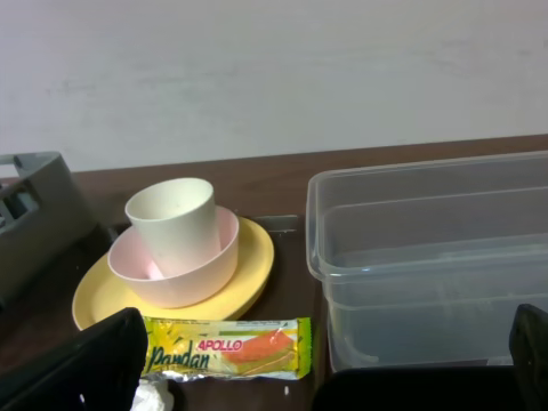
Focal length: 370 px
Out of the pink bowl at pixel <176, 291> and the green-and-orange snack wrapper at pixel <195, 348>, closest to the camera is the green-and-orange snack wrapper.
Relative to the camera, the cup at pixel <168, 222> sits at a depth of thirty centimetres.
From the image, the width of the cup at pixel <168, 222> is estimated at six centimetres.
